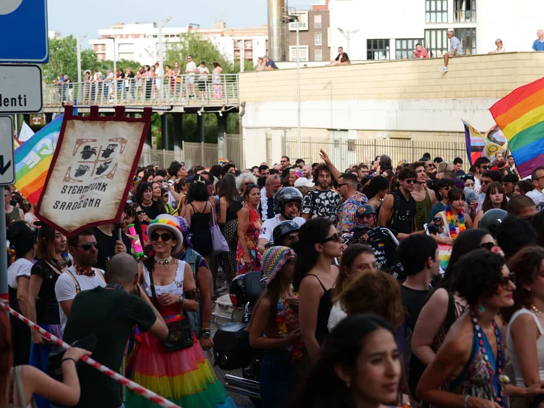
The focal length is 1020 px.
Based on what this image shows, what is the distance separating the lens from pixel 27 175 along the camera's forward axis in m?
12.7

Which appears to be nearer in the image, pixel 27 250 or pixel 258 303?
pixel 258 303

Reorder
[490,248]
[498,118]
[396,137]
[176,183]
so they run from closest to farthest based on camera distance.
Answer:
1. [490,248]
2. [498,118]
3. [176,183]
4. [396,137]

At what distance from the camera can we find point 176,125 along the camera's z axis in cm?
5532

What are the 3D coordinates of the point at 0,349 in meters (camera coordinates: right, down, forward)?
(-1.12, 0.60, 4.23)

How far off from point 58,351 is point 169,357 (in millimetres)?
2306

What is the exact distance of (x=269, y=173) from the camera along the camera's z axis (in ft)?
63.0

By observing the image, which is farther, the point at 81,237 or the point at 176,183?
the point at 176,183

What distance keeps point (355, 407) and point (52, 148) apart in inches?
388

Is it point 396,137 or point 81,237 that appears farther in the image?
point 396,137

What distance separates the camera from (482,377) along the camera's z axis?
4.45 meters

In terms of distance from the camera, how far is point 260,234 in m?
11.8

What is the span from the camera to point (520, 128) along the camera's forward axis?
14.4m

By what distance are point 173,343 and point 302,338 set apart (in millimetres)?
1424

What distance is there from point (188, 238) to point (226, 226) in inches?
201

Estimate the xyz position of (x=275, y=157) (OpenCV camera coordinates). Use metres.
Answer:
(0.19, -2.27, 49.52)

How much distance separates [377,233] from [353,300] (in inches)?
146

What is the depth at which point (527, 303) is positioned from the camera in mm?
5129

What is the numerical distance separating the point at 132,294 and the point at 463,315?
2.02m

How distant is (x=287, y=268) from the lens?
624 centimetres

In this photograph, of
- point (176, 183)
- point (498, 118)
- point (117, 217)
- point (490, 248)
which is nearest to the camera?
point (490, 248)

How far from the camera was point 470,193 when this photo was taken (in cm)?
1235

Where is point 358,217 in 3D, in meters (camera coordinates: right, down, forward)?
(0.86, 0.13, 10.00)
